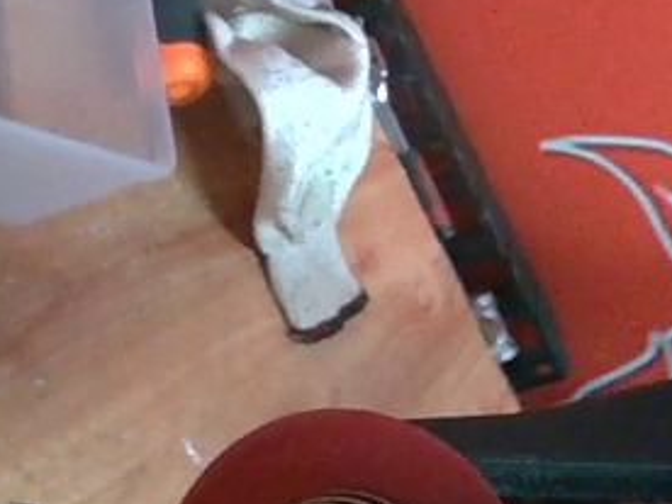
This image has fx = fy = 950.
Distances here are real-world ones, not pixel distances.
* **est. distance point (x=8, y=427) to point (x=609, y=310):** 19 in.
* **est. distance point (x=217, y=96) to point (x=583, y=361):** 15 in.
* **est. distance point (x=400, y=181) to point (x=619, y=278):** 7 in.
